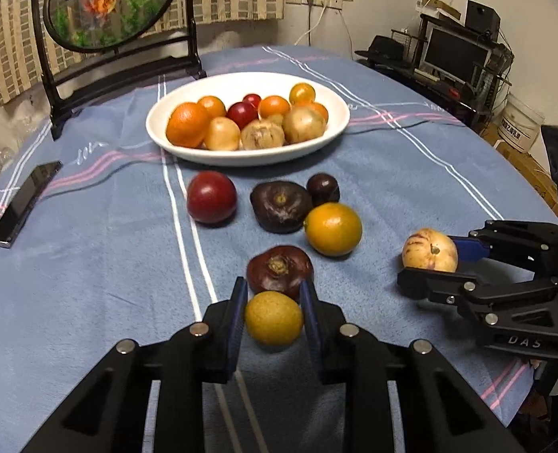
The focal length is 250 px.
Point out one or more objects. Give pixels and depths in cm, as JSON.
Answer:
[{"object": "striped fruit", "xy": [429, 250], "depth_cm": 13.4}, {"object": "large dark purple fruit", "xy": [281, 206], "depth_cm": 18.3}, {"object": "small yellow fruit", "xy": [274, 318], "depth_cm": 10.1}, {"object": "dark stand", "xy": [128, 70], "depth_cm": 37.6}]

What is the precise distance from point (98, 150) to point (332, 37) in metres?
1.349

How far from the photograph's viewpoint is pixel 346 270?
0.170 meters

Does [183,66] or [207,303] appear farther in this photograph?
[183,66]

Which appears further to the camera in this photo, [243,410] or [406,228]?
[406,228]

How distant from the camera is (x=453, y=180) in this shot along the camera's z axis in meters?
0.242

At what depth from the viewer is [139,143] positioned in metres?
0.274

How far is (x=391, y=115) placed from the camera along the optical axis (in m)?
0.327

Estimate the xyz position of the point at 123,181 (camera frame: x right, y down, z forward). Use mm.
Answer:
(-163, -47, 217)

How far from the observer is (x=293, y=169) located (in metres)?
0.238

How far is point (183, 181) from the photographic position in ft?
0.695

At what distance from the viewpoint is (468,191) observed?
0.231 meters

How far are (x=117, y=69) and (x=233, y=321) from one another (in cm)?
124.4

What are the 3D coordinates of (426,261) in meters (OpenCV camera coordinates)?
(0.092, 0.022, 0.132)

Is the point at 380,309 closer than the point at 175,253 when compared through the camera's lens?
Yes

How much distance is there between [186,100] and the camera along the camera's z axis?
1.026ft

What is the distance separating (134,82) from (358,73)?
1.645 feet

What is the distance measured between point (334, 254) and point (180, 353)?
0.122m
